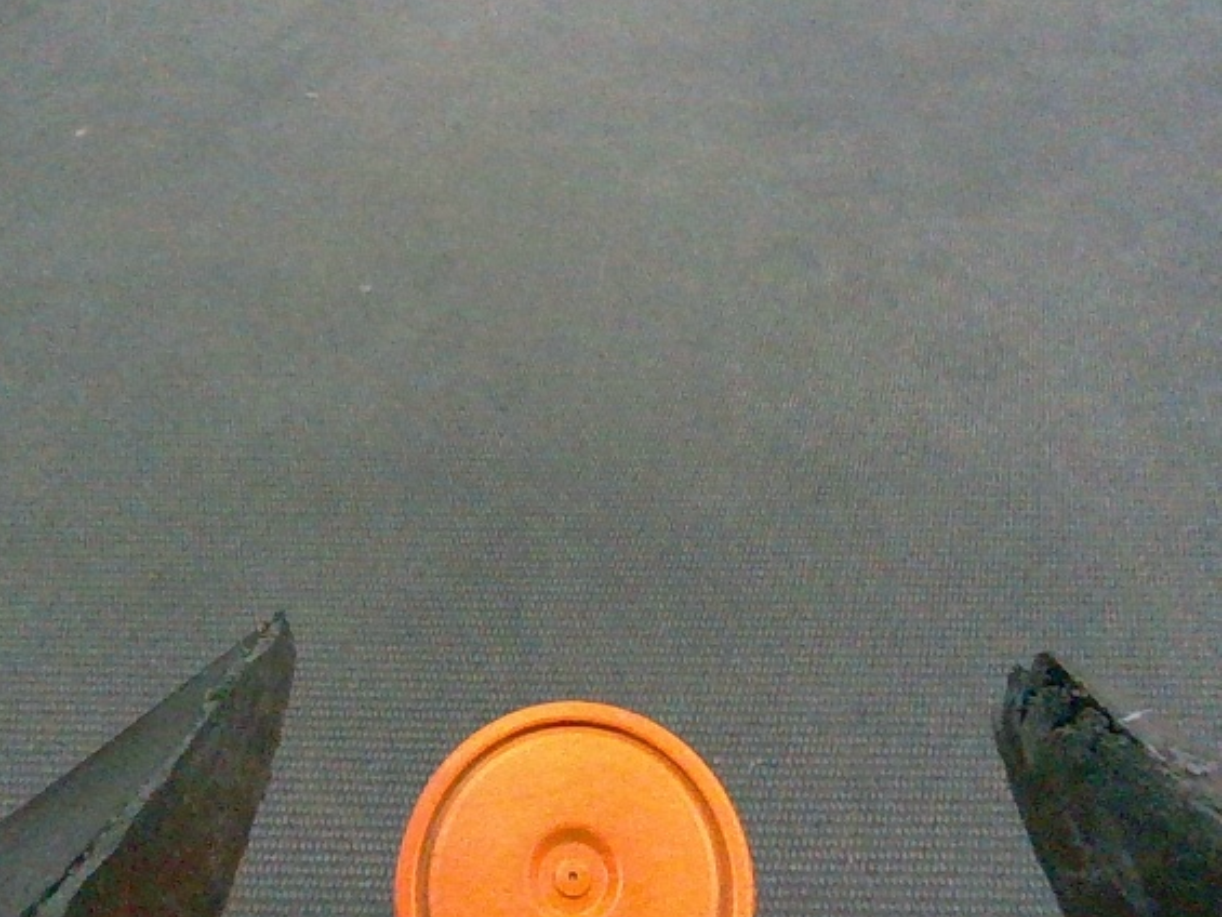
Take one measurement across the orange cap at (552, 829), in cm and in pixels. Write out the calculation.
True size ≈ 4.3 cm
Edges: (407, 829), (742, 829)
Size in pixels = 742 − 407 = 335 px
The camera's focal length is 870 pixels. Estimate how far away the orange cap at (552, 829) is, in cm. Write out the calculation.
Depth = focal length × true size ÷ size in pixels = 870 × 4.3 ÷ 335 = 11.2 cm
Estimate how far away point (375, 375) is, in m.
0.283
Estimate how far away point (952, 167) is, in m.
0.361
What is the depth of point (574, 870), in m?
0.108
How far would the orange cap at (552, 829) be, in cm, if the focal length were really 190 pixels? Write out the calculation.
Depth = focal length × true size ÷ size in pixels = 190 × 4.3 ÷ 335 = 2.4 cm
